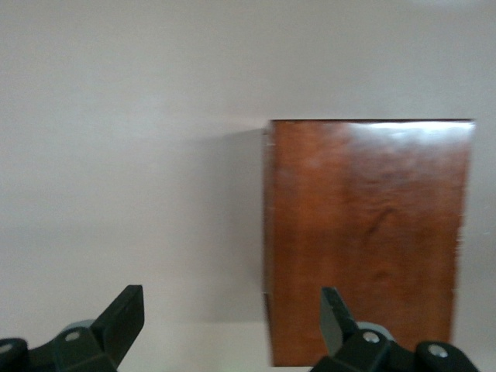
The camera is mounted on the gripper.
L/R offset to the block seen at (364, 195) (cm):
right by 15.9
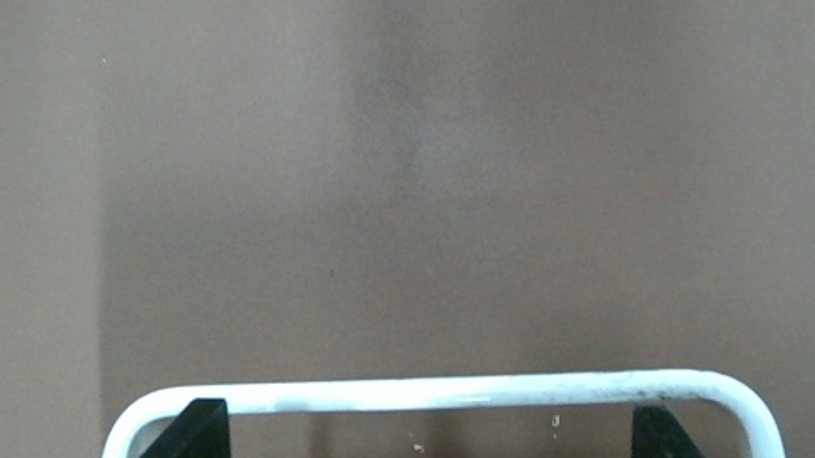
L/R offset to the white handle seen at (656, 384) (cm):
right by 6.1
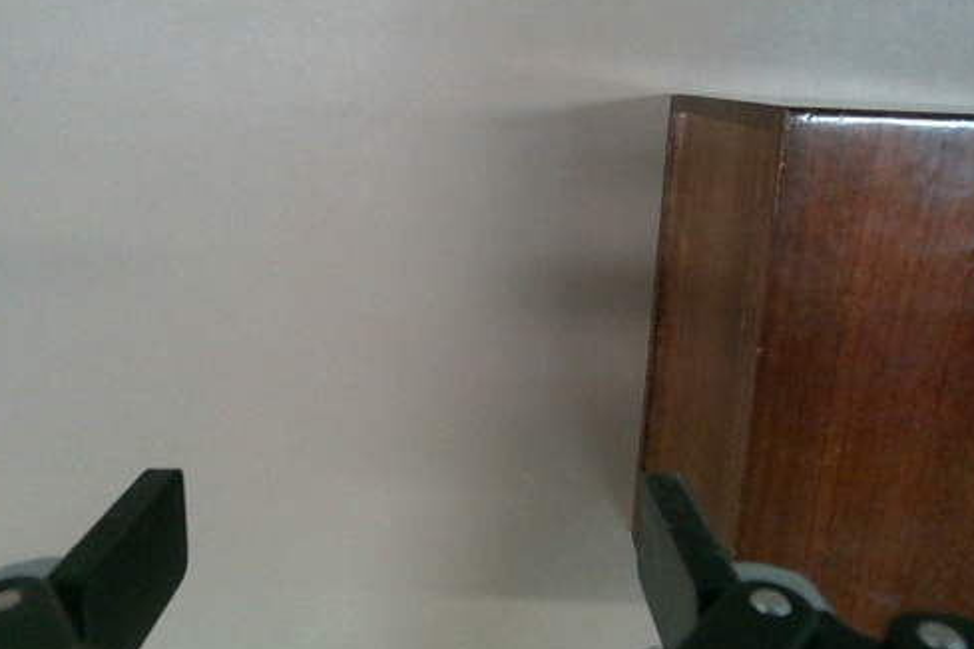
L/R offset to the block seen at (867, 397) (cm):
right by 20.2
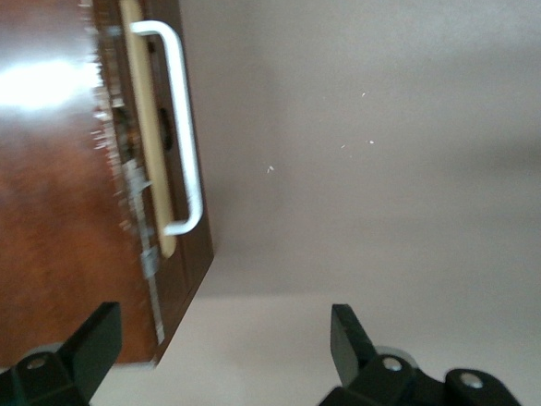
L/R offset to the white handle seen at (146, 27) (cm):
left by 6.7
